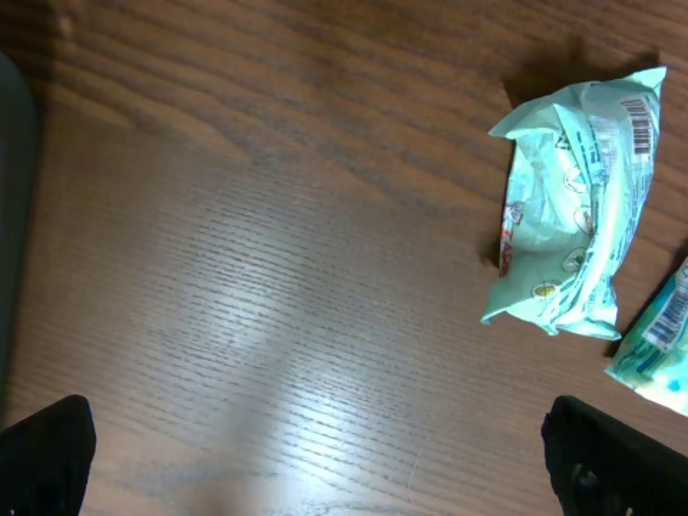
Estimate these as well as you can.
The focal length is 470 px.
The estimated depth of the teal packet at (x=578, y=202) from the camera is 19.9cm.
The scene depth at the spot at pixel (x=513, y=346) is 26.0cm.
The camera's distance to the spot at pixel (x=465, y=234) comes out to 24.2cm.
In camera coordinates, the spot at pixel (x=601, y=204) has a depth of 19.4cm.
